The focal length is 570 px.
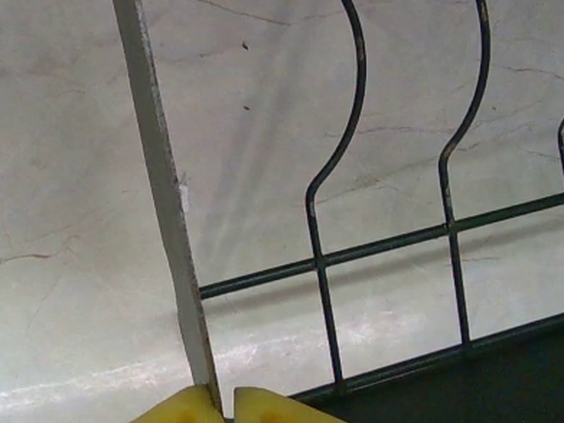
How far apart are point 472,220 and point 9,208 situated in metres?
0.132

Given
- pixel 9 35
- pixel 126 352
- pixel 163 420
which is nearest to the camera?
pixel 163 420

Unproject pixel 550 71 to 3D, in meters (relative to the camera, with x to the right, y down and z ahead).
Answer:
(0.080, -0.042, 0.177)

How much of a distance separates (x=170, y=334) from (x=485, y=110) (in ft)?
0.367

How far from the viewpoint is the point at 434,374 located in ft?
0.551

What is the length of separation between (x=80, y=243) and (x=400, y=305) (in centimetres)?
9.5

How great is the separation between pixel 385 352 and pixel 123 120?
0.103 meters

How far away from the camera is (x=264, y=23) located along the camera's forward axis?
0.149 meters

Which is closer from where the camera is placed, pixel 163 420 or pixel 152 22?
pixel 163 420

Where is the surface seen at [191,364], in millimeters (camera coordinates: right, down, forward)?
(-25, 42, 154)

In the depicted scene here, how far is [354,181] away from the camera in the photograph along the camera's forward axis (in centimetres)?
16.4

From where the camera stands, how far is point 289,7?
0.494 ft

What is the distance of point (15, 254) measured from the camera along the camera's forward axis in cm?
14.0

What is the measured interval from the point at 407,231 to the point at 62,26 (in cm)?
11.1

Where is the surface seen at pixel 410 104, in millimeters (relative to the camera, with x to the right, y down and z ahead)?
(36, -30, 165)

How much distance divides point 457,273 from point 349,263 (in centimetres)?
3.6

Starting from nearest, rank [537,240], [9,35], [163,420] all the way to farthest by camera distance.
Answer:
[163,420] → [9,35] → [537,240]

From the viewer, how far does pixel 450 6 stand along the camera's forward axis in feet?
0.539

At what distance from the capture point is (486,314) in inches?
7.24

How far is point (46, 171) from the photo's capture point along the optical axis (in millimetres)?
139

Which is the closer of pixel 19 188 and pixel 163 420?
pixel 163 420

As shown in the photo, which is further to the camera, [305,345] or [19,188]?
[305,345]

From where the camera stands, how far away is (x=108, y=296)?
0.148m
